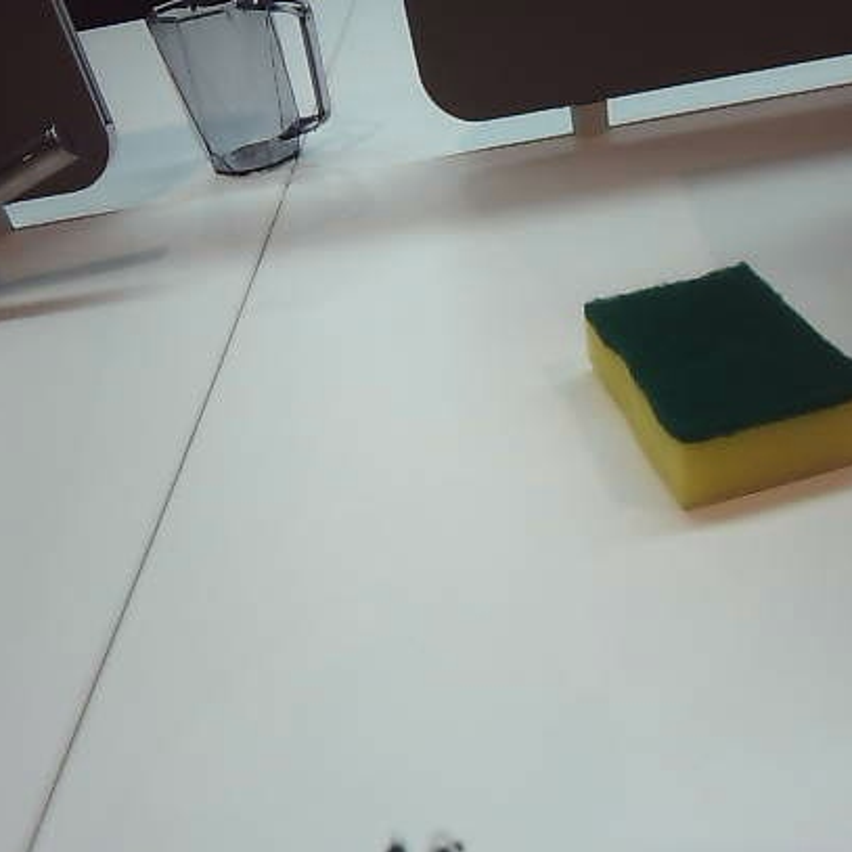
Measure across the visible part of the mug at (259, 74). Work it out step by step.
Real span ~ 9.8 cm
Opposite edges: (177, 96), (322, 59)
Span in pixels = sqrt((322 - 177)**2 + (96 - 59)**2) = 150 px
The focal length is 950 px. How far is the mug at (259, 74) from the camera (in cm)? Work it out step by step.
Distance from the camera = focal length * real span / span in pixels = 950 * 9.8 / 150 = 62.1 cm
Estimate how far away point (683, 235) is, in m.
0.478
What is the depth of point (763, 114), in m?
0.595
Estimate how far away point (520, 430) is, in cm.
36.3
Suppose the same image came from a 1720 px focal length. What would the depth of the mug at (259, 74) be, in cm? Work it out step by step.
Distance from the camera = focal length * real span / span in pixels = 1720 * 9.8 / 150 = 112.4 cm
